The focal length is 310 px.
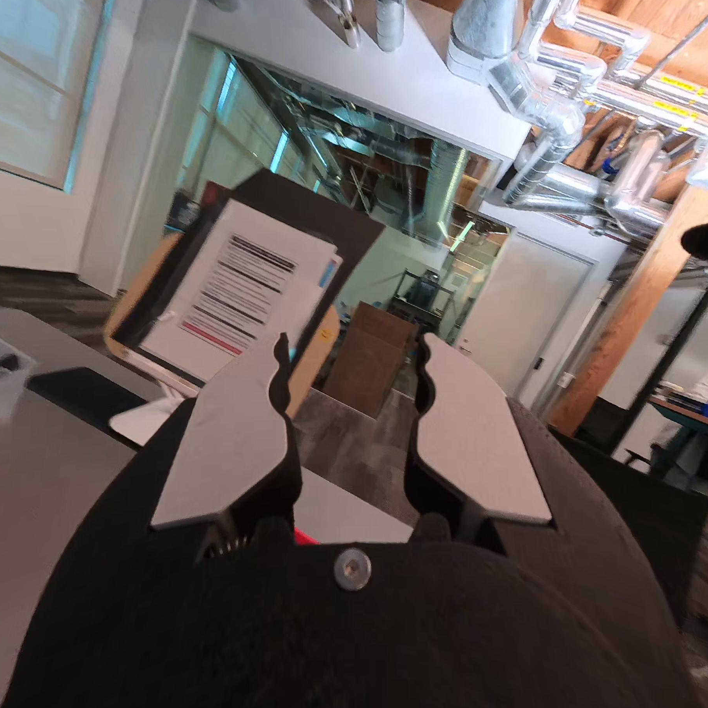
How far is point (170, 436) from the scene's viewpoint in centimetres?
7.9

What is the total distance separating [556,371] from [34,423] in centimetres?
481.0

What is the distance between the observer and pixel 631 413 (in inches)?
57.65

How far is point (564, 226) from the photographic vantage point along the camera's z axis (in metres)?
3.493

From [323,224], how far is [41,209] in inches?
130.45

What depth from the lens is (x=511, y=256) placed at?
12.106 ft

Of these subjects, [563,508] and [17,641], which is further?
[17,641]

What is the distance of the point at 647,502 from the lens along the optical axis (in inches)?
28.97

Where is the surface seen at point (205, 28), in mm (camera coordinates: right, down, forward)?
(-1245, -2734, 2625)

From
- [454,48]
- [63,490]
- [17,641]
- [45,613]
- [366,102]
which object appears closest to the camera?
[45,613]

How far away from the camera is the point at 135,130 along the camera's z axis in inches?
107.57

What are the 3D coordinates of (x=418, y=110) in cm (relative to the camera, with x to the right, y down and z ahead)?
(50.3, -189.9, 243.2)

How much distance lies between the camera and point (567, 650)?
0.138 feet

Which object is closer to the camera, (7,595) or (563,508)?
(563,508)

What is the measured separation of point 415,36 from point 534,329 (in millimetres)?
3076

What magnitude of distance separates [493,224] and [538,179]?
1325 mm

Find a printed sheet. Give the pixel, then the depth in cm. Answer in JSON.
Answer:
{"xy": [250, 296], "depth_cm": 50.7}

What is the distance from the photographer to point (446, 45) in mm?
2329
